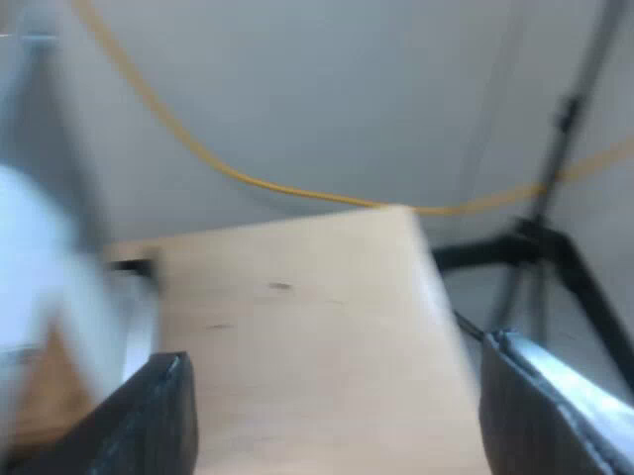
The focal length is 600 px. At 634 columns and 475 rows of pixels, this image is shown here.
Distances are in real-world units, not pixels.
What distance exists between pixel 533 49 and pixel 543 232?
1.110 ft

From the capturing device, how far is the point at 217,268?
66.0cm

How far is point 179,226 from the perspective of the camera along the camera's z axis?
122.0 cm

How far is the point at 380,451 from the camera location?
1.658 feet

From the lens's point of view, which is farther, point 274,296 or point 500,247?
point 500,247

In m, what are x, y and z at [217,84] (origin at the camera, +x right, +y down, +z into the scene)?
(-0.183, -0.277, 1.026)

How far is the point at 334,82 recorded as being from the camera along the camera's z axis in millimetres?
1068

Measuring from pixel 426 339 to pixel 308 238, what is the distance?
18.6 cm

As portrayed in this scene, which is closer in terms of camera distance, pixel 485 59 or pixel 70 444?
pixel 70 444

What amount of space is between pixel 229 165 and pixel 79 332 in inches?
30.56

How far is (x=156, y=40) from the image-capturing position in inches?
37.47

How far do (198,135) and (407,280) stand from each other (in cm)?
59.6

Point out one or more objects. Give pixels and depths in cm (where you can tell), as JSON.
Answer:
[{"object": "yellow cord", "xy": [247, 179]}, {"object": "black tripod", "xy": [556, 248]}, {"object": "bare wooden table", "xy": [298, 328], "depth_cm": 59.9}]

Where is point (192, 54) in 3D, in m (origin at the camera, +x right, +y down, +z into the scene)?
(-0.215, -0.313, 0.981)

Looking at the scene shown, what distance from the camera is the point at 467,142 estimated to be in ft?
4.040

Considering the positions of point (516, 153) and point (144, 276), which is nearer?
point (144, 276)

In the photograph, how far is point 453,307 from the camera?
156.3 cm

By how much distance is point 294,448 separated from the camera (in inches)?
20.03
